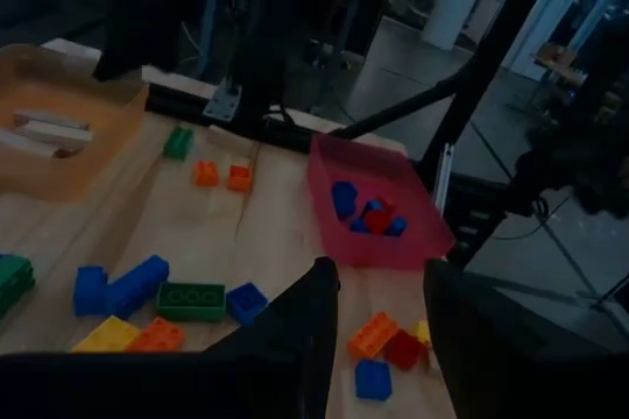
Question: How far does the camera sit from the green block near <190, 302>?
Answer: 0.373 metres.

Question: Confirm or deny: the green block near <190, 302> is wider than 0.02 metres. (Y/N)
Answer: Y.

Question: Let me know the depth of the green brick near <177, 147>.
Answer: 0.571 metres.

